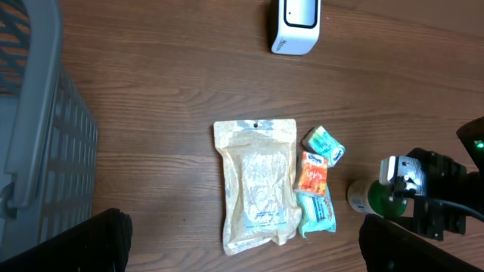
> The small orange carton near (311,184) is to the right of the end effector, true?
yes
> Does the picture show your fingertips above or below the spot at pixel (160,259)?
above
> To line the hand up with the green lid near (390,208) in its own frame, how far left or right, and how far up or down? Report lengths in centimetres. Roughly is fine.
25 centimetres to the right; 22 centimetres down
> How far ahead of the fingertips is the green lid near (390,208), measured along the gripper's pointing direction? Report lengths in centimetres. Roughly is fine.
25 centimetres
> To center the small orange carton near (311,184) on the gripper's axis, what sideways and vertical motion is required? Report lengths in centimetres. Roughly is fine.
12 centimetres to the right; 20 centimetres down
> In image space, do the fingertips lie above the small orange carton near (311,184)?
no
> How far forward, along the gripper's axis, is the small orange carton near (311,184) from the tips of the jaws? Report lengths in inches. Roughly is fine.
11 inches
